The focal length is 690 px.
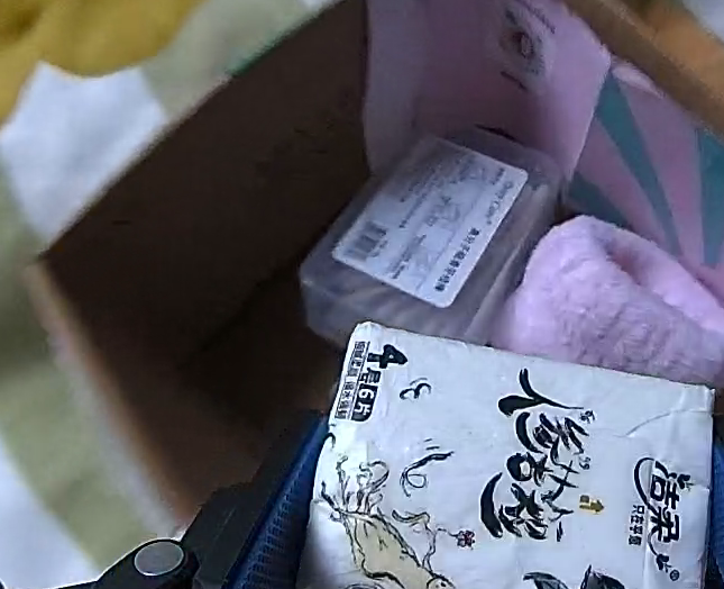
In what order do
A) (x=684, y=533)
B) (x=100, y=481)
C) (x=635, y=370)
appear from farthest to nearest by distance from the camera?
(x=100, y=481)
(x=635, y=370)
(x=684, y=533)

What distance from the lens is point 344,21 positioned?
19.9cm

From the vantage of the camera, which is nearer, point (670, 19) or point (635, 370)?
point (635, 370)

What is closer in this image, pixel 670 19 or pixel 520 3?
pixel 520 3

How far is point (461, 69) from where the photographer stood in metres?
0.23

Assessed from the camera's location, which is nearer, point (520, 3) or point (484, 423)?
point (484, 423)

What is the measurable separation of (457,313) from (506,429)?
108mm

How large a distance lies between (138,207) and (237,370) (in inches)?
3.29

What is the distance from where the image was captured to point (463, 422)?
0.332ft

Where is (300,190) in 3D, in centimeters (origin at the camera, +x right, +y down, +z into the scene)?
(-2.2, -3.6, 24.3)

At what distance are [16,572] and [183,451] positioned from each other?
135 millimetres

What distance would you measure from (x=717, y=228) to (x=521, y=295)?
2.50 inches

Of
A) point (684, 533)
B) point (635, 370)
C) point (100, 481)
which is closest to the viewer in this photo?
point (684, 533)

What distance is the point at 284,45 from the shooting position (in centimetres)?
19.5

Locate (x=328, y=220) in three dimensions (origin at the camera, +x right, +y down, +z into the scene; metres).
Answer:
(-0.013, -0.028, 0.261)

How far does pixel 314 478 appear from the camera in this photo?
102 millimetres

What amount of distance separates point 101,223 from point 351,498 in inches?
5.23

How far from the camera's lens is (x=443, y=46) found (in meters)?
0.22

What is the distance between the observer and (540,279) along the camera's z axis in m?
0.20

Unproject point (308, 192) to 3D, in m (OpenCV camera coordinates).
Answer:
(-0.020, -0.036, 0.246)

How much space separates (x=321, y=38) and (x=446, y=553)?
0.16m

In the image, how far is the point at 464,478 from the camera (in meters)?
0.10

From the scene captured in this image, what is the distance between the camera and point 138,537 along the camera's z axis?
24.2 centimetres
